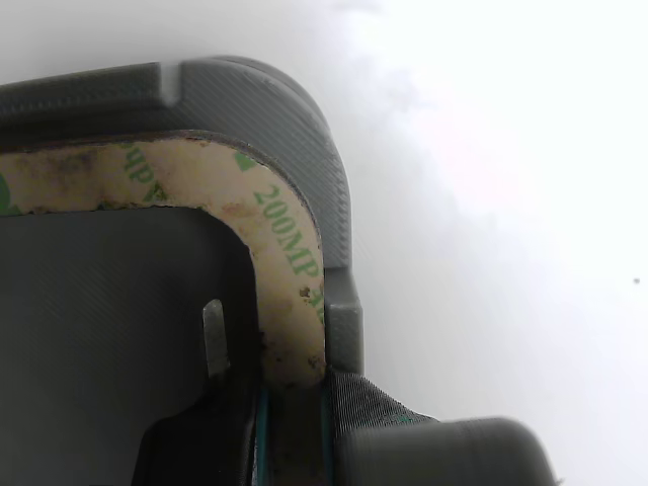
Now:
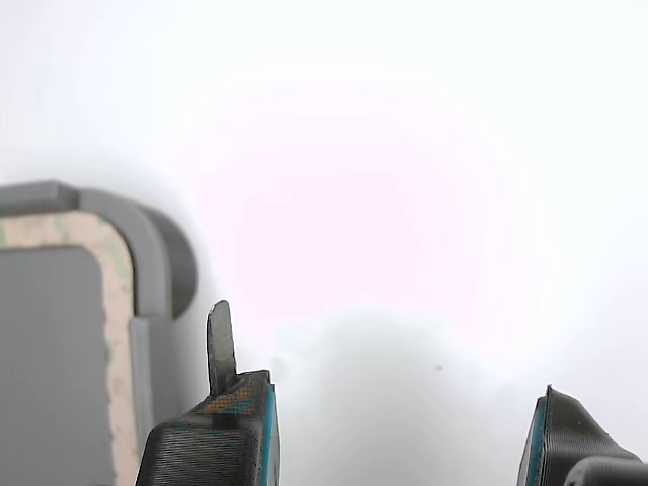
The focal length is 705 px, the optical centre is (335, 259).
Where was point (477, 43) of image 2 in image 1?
out of view
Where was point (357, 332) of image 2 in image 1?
[539, 247]
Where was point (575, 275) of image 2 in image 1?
out of view
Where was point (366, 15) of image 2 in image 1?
out of view
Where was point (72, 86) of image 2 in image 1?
out of view
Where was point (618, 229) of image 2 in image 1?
out of view
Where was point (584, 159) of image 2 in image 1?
out of view
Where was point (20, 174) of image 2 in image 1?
[34, 37]
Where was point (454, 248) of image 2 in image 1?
out of view
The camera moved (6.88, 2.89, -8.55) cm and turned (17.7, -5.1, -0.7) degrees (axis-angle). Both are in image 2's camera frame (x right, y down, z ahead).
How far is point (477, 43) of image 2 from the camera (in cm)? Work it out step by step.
Match in image 1: out of view, so can't triangulate
Depth by eye ≈ 26.6 cm
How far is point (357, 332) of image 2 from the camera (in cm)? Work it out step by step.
Match in image 1: (539, 247)
Lens distortion: too large to triangulate
Depth by eye ≈ 27.1 cm
